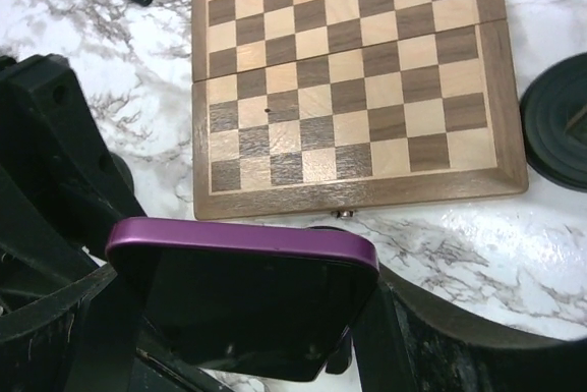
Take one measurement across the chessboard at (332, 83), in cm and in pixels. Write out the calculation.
Actual span ~ 29.0 cm
Edges: (194, 87), (514, 79)
Span in pixels = sqrt((514 - 194)**2 + (87 - 79)**2) = 320 px
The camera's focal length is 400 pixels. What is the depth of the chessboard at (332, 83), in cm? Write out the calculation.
Distance = focal length * actual span / span in pixels = 400 * 29.0 / 320 = 36.2 cm
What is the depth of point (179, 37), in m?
0.460
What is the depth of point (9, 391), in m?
0.067
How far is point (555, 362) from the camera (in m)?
0.043
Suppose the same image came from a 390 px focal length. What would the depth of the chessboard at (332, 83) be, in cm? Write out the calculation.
Distance = focal length * actual span / span in pixels = 390 * 29.0 / 320 = 35.3 cm
